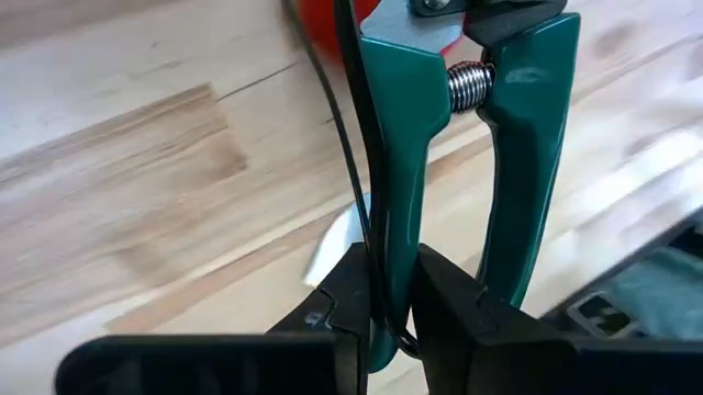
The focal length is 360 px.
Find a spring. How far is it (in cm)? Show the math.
Position in the image: (469, 72)
Opposite edges: (469, 62), (474, 108)
Size in the image = √((474 - 469)² + (108 - 62)²) = 46 px
Real size ≈ 1.1 cm
Distance from the camera = focal length · real size / size in the image = 360 · 1.1 / 46 = 8.6 cm
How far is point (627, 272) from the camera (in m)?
0.409
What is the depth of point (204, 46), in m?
0.147
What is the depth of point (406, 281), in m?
0.089
